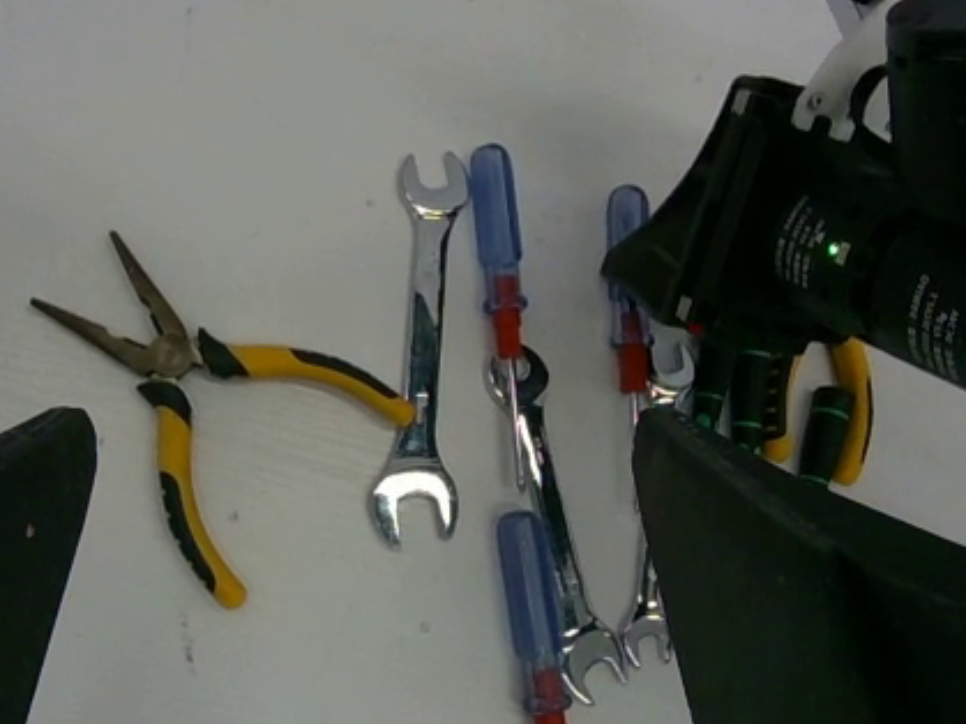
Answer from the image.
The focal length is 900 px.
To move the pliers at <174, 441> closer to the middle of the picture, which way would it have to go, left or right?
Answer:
Right
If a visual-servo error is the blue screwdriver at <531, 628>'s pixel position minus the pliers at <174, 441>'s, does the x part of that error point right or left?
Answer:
Right
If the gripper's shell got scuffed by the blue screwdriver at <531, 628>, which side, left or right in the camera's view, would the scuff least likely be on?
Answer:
Left
